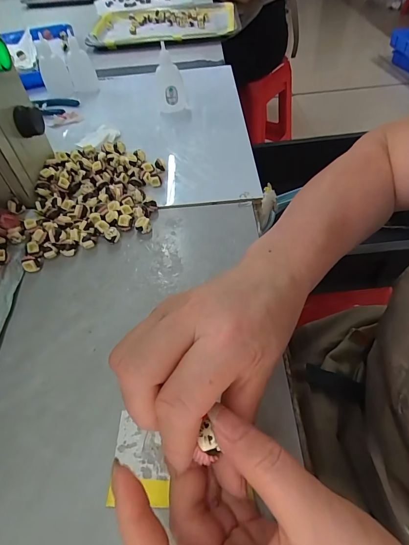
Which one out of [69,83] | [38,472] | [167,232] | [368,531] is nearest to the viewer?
[368,531]

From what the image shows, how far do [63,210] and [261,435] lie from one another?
0.324 meters

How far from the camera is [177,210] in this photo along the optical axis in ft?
1.238

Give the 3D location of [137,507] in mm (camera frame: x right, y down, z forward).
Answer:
(-29, 103, 145)

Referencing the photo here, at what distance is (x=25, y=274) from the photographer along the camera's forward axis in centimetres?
33.1

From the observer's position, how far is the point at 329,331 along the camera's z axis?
408 mm

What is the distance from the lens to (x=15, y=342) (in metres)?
0.284

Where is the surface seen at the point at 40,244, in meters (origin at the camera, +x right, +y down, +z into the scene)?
(-0.167, -0.028, 0.336)

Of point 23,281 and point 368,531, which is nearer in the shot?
point 368,531

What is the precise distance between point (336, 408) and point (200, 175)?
0.302 meters

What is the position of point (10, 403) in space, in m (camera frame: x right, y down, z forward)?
(-0.146, 0.099, 0.248)

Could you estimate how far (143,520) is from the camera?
0.142m

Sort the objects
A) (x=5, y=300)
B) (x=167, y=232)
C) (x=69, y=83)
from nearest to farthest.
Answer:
(x=5, y=300) < (x=167, y=232) < (x=69, y=83)

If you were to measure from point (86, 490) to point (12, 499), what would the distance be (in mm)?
46

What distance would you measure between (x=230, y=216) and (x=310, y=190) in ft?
0.330

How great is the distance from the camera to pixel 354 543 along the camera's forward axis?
13.2 centimetres

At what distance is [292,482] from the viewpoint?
0.464ft

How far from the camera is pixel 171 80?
0.498 metres

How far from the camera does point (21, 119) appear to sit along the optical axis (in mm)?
357

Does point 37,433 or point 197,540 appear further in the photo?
point 37,433

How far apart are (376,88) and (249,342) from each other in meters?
2.578

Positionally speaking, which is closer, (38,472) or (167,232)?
(38,472)

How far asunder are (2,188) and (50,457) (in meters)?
0.272
